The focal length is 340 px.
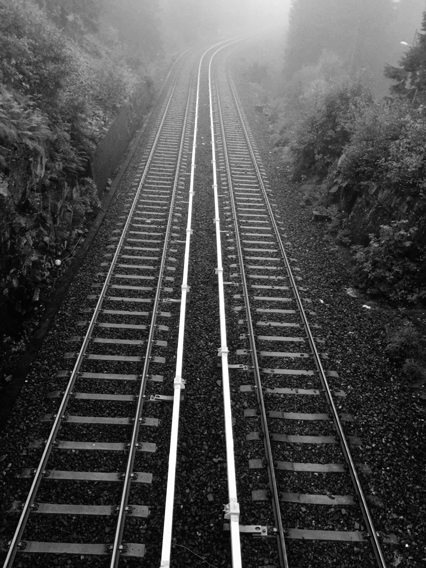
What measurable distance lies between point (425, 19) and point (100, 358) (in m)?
20.0

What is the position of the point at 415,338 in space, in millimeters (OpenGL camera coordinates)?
(4747, -1277, -7977)

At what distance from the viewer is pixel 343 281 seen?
33.4ft

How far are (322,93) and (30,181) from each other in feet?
47.5

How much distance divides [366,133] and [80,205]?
10.3 metres

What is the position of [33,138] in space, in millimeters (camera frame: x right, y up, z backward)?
(-4789, 3889, -9062)

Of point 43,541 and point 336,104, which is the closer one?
point 43,541

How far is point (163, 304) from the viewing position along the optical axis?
8.79m

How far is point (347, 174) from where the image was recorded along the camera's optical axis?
12406mm

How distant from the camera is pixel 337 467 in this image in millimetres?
5789

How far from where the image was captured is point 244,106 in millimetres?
24516

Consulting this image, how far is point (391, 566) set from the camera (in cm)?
478

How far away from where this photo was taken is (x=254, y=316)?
8.62 metres

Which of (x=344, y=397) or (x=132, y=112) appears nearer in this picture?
(x=344, y=397)

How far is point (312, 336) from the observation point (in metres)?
8.10

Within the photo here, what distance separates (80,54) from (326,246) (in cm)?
1796

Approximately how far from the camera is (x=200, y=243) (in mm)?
11000

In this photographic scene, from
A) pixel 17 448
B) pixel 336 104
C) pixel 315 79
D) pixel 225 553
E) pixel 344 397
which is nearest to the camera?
pixel 225 553

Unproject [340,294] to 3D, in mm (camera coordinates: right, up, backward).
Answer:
(3614, -309, -9656)

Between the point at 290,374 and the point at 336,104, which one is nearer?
the point at 290,374

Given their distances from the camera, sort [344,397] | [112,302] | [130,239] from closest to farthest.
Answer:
1. [344,397]
2. [112,302]
3. [130,239]

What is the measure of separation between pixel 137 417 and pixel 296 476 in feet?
9.60

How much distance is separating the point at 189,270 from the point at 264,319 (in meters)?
2.76
